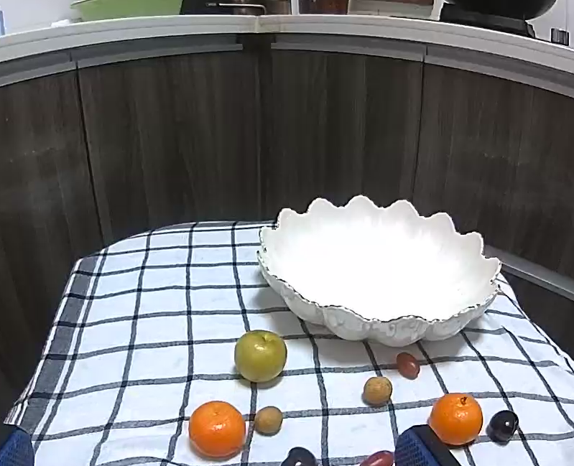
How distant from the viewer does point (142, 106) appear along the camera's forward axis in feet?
2.43

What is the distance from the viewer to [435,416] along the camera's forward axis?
324 millimetres

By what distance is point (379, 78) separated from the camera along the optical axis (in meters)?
0.80

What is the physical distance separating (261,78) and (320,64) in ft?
0.52

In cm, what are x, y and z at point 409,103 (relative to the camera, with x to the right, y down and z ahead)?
(23.2, -24.4, 78.1)

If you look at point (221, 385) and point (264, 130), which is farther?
point (264, 130)

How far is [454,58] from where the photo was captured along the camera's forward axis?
69.7 cm

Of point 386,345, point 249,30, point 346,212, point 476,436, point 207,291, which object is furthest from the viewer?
point 249,30

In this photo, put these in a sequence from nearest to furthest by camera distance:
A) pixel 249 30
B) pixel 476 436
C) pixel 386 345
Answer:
pixel 476 436 < pixel 386 345 < pixel 249 30

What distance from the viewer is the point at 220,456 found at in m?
0.30

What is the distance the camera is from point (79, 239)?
27.64 inches

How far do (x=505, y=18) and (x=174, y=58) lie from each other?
0.68 metres

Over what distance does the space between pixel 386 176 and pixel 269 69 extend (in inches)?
13.63

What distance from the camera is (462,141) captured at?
0.74 m

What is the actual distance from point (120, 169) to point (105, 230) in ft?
0.37

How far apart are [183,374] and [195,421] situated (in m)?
0.09

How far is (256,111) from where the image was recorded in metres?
1.00

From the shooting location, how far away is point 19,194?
588mm

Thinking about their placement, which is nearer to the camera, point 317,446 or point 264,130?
point 317,446

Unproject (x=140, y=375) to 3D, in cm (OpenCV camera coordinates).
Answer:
(-13.6, 13.3, 38.0)

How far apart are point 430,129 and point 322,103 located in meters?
0.24

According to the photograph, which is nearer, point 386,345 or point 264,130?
point 386,345

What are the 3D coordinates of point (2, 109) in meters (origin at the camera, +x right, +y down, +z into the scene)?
(-0.399, -0.198, 0.529)
